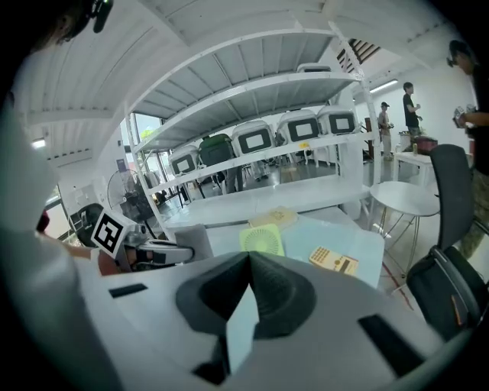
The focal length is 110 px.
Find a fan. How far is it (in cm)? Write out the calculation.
Location: (262, 237)
Edge pixels: (239, 240), (281, 240)
Apparent size = 281 − 239 = 42 px
True size ≈ 14.1 cm
Distance from the camera = focal length × true size / apparent size = 110 × 14.1 / 42 = 36.9 cm
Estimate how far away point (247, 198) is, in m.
1.142
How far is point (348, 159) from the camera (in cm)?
97.6
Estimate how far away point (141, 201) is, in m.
2.848
